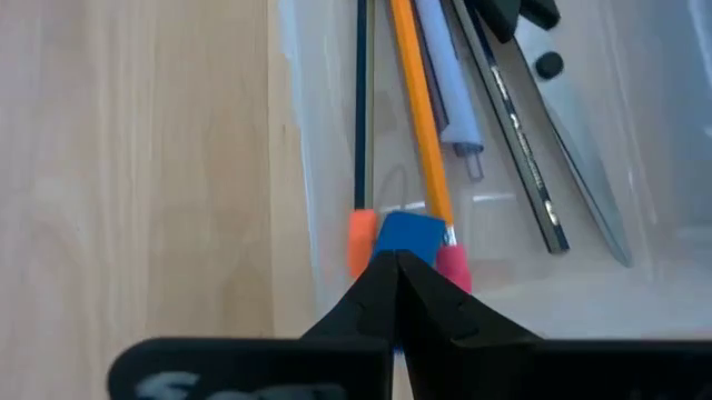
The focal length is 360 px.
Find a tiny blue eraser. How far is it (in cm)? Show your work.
Location: (412, 232)
Edges: (380, 231), (441, 243)
Size in the image = sqrt((441 - 380)^2 + (243 - 231)^2) = 62 px
Real size ≈ 2.0 cm
Distance = focal length * real size / size in the image = 360 * 2.0 / 62 = 11.6 cm
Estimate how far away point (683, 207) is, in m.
0.131
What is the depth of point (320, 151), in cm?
14.6
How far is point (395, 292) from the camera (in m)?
0.077
